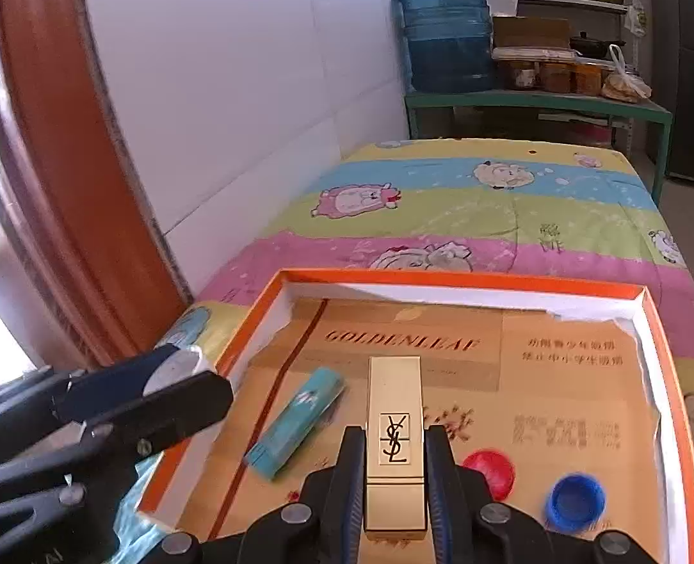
> Find the real distance, not the image one, between the teal tube at [296, 423] and the striped cartoon cloth at [465, 203].
Approximately 33.1 cm
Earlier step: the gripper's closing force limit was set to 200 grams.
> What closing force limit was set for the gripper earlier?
200 grams
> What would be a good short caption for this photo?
Gripper working over an orange-rimmed box
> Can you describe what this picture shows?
A black gripper reaches over a shallow box with an orange rim, which has a few small items in it. The box sits on a colorful striped cloth printed with cartoon animals. Behind it, a green table holds a large blue water bottle and some food containers.
> How far does the striped cartoon cloth at [465, 203] lie from the point of view of this shot?
Approximately 44.6 cm
> Which lies at a shorter distance from the camera: the gold YSL lipstick case at [395, 438] or the tiled wall at [241, 81]?
The gold YSL lipstick case
> How far is the teal tube at [296, 423] from me, looking through this camera?
Approximately 22.5 cm
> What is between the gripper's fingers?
A gold YSL lipstick case
